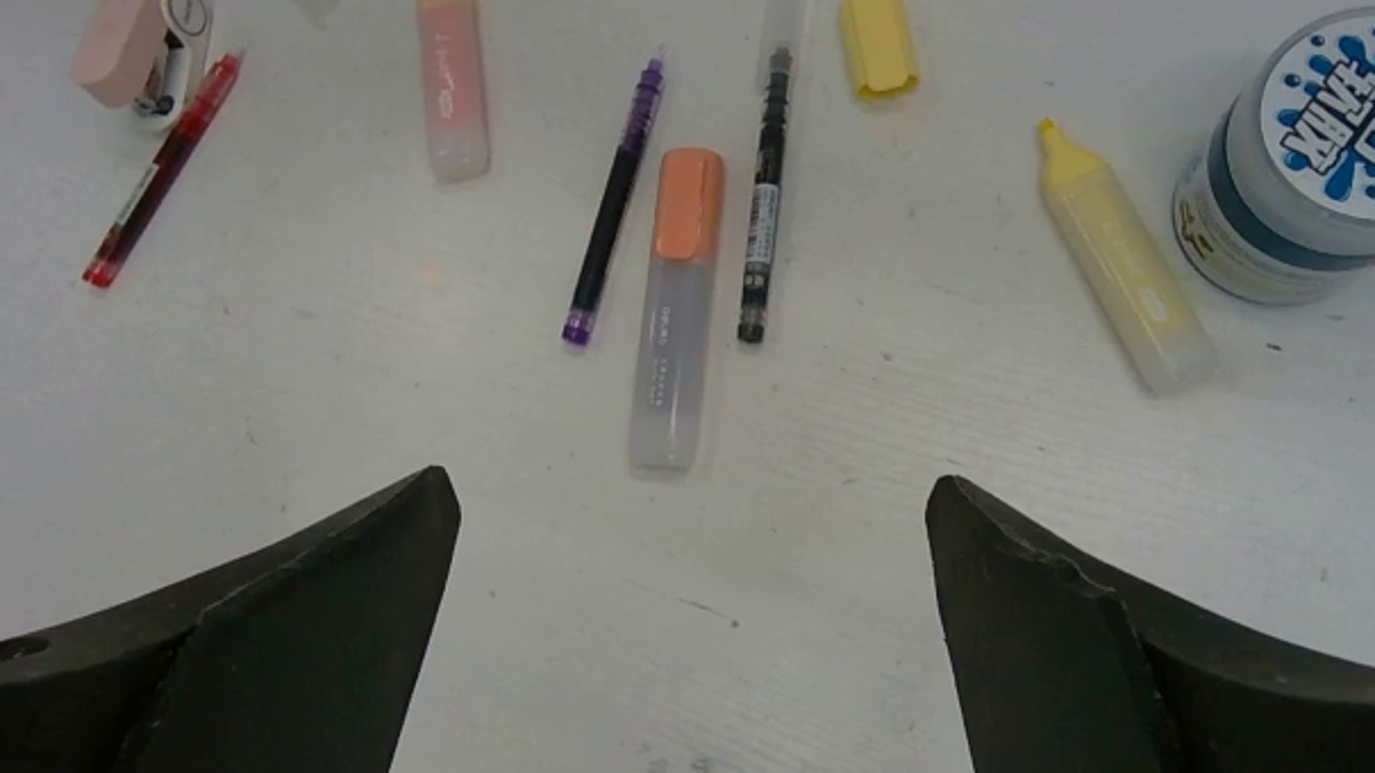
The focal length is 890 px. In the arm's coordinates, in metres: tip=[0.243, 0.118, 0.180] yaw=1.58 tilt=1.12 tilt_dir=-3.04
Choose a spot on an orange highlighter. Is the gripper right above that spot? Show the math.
Orange highlighter: pixel (673, 308)
Where the gripper would land: (805, 549)
Offset right in the image ≈ -0.044 m
Offset up in the image ≈ 0.085 m
Image right, in the arm's axes = (cos(yaw), sin(yaw)) = (cos(1.58), sin(1.58)) = (-0.009, 1.000)
Image up, in the arm's axes = (-sin(yaw), cos(yaw)) = (-1.000, -0.009)
Move = offset right × image right + offset up × image up = -0.044 × (-0.009, 1.000) + 0.085 × (-1.000, -0.009) = (-0.085, -0.045) m
Target = tip + move = (0.243, 0.118) + (-0.085, -0.045) = (0.158, 0.073) m
Distance to move = √((-0.085)² + (-0.045)²) = 0.096 m
Lined up (within 0.02 m)? 0.096 ≥ 0.02, so no
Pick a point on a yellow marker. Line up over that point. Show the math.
Yellow marker: pixel (1119, 258)
Where the gripper would land: (805, 549)
Offset right in the image ≈ 0.108 m
Offset up in the image ≈ 0.093 m
Image right, in the arm's axes = (cos(yaw), sin(yaw)) = (cos(1.58), sin(1.58)) = (-0.009, 1.000)
Image up, in the arm's axes = (-sin(yaw), cos(yaw)) = (-1.000, -0.009)
Move = offset right × image right + offset up × image up = 0.108 × (-0.009, 1.000) + 0.093 × (-1.000, -0.009) = (-0.094, 0.107) m
Target = tip + move = (0.243, 0.118) + (-0.094, 0.107) = (0.149, 0.225) m
Distance to move = √((-0.094)² + 0.107²) = 0.142 m
Lined up before moving (within 0.02 m)? 0.142 ≥ 0.02, so no
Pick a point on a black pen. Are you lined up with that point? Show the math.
Black pen: pixel (760, 196)
Where the gripper would land: (805, 549)
Offset right in the image ≈ -0.013 m
Offset up in the image ≈ 0.126 m
Image right, in the arm's axes = (cos(yaw), sin(yaw)) = (cos(1.58), sin(1.58)) = (-0.009, 1.000)
Image up, in the arm's axes = (-sin(yaw), cos(yaw)) = (-1.000, -0.009)
Move = offset right × image right + offset up × image up = -0.013 × (-0.009, 1.000) + 0.126 × (-1.000, -0.009) = (-0.126, -0.014) m
Target = tip + move = (0.243, 0.118) + (-0.126, -0.014) = (0.117, 0.104) m
Distance to move = √((-0.126)² + (-0.014)²) = 0.127 m
Lined up (within 0.02 m)? 0.127 ≥ 0.02, so no
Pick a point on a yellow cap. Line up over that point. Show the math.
Yellow cap: pixel (878, 39)
Where the gripper would land: (805, 549)
Offset right in the image ≈ 0.033 m
Offset up in the image ≈ 0.180 m
Image right, in the arm's axes = (cos(yaw), sin(yaw)) = (cos(1.58), sin(1.58)) = (-0.009, 1.000)
Image up, in the arm's axes = (-sin(yaw), cos(yaw)) = (-1.000, -0.009)
Move = offset right × image right + offset up × image up = 0.033 × (-0.009, 1.000) + 0.180 × (-1.000, -0.009) = (-0.180, 0.031) m
Target = tip + move = (0.243, 0.118) + (-0.180, 0.031) = (0.063, 0.149) m
Distance to move = √((-0.180)² + 0.031²) = 0.183 m
Lined up before moving (within 0.02 m)? 0.183 ≥ 0.02, so no
